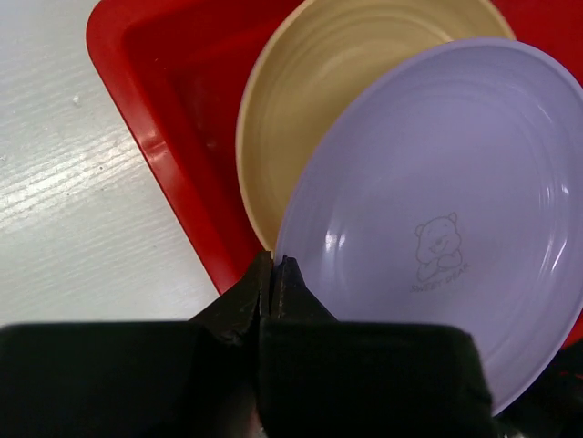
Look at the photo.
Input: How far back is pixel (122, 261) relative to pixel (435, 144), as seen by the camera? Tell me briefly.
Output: Pixel (122, 261) is 8.1 centimeters farther back.
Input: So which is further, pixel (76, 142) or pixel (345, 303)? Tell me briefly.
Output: Looks like pixel (76, 142).
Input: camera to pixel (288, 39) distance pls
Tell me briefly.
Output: It's about 17.9 centimeters away.
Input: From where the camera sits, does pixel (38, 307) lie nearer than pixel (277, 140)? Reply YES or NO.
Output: NO
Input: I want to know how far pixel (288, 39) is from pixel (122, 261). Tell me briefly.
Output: Just about 17.4 centimeters.
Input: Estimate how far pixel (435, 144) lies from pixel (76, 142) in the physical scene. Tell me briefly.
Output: ~20.4 centimeters
